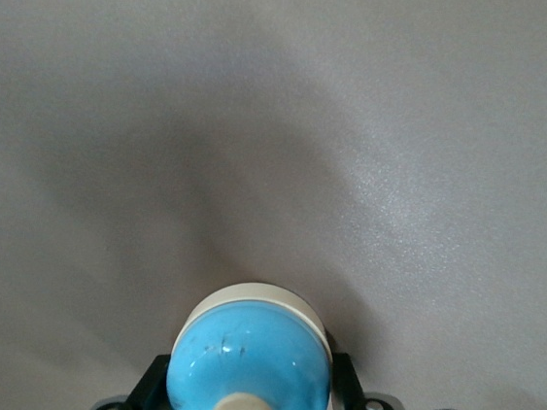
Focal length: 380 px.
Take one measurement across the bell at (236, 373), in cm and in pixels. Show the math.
Real span ≈ 5.6 cm
Edges: (167, 373), (330, 373)
Apparent span = 330 - 167 = 163 px
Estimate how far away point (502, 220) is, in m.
0.140
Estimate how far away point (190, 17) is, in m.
0.129
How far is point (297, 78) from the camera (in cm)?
13.2
